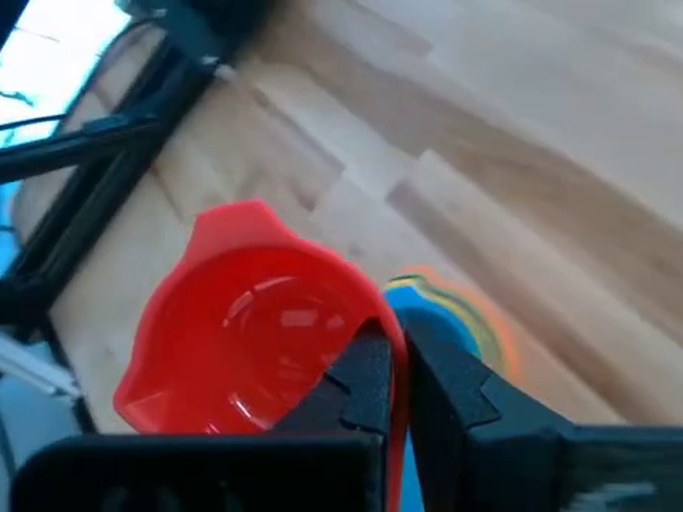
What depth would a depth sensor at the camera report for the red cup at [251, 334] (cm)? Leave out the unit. 12.5
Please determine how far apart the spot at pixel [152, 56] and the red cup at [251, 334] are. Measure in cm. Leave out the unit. 41.8
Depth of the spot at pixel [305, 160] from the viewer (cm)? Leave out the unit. 35.3
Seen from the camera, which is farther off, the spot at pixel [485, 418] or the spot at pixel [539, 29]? spot at pixel [539, 29]
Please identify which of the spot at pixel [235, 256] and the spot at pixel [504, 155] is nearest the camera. spot at pixel [235, 256]
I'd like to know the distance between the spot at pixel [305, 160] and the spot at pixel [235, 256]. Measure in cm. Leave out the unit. 25.3
